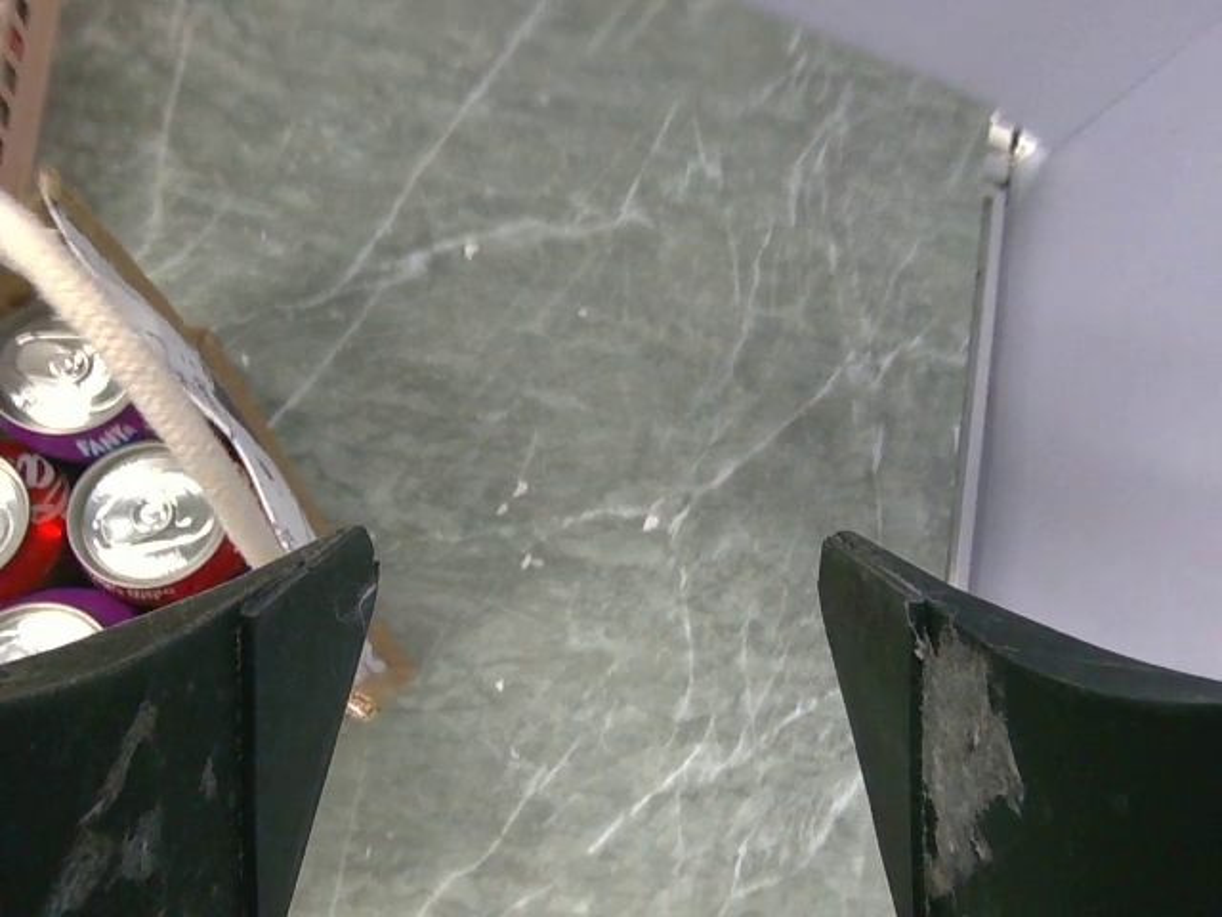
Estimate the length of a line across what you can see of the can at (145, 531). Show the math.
Physical span ~ 5.5 cm
Edges: (90, 468), (186, 579)
Apparent span = sqrt((186 - 90)**2 + (579 - 468)**2) = 147 px
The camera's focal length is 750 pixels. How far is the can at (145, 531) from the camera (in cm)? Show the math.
Distance = focal length * physical span / apparent span = 750 * 5.5 / 147 = 28.1 cm
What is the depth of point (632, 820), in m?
0.400
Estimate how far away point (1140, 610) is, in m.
0.398
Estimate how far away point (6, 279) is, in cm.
26.3
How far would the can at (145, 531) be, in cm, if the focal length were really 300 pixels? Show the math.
Distance = focal length * physical span / apparent span = 300 * 5.5 / 147 = 11.2 cm
